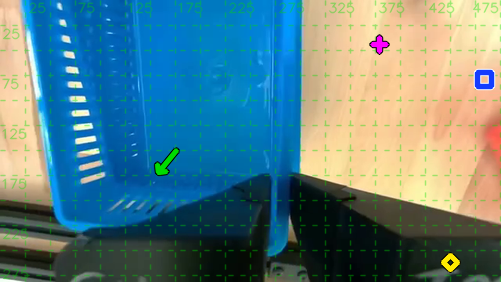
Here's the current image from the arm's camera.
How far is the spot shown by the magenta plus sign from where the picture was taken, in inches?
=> roughly 8 inches
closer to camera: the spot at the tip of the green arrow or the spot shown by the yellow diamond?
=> the spot shown by the yellow diamond
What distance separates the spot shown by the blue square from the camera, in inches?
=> roughly 8 inches
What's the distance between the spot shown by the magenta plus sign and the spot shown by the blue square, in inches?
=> roughly 4 inches
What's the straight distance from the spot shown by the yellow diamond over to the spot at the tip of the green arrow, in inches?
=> roughly 8 inches
